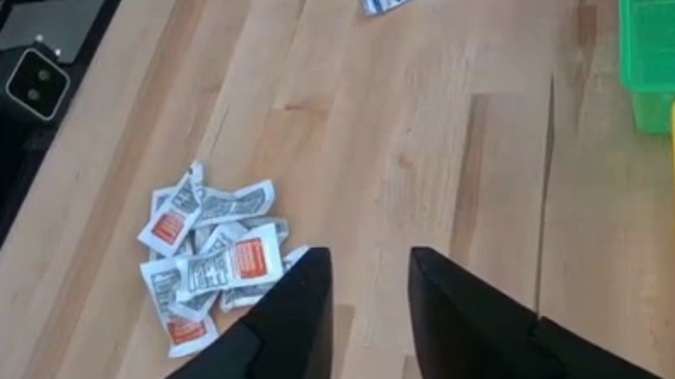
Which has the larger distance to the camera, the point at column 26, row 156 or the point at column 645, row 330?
The point at column 26, row 156.
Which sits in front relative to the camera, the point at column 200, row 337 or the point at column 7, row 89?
The point at column 200, row 337.
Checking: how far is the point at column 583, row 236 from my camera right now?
273 millimeters.
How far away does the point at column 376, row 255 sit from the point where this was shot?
303 millimeters.
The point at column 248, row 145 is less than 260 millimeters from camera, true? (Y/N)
N.
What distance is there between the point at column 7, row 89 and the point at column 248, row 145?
188 millimeters.
